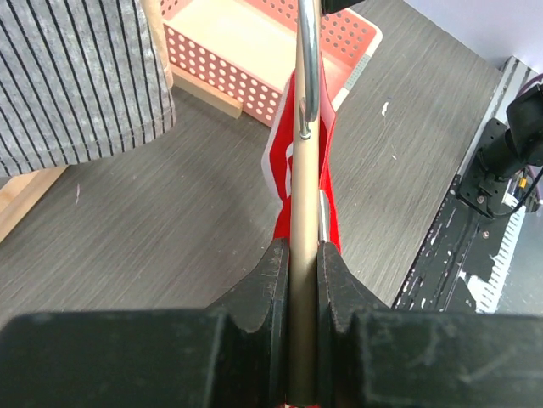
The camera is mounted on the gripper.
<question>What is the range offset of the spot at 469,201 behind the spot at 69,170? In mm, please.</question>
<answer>Approximately 91 mm.</answer>
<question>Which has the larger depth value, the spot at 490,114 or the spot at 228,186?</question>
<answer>The spot at 490,114.</answer>
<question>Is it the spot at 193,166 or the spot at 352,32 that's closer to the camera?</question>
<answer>The spot at 193,166.</answer>
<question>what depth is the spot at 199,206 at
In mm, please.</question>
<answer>Approximately 450 mm.</answer>
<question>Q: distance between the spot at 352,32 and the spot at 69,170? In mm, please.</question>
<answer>Approximately 433 mm.</answer>
